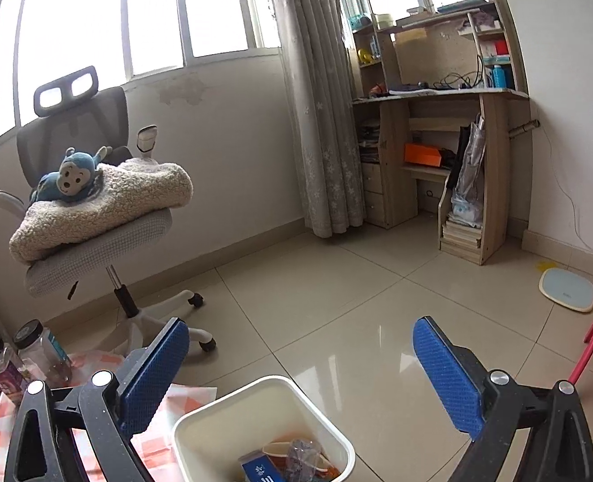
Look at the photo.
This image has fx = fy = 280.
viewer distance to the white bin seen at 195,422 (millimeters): 360
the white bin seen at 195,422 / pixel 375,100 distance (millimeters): 1367
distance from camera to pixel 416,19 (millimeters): 991
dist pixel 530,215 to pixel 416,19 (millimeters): 1129
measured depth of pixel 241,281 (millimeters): 1268
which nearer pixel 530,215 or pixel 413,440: pixel 413,440
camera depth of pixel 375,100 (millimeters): 1159
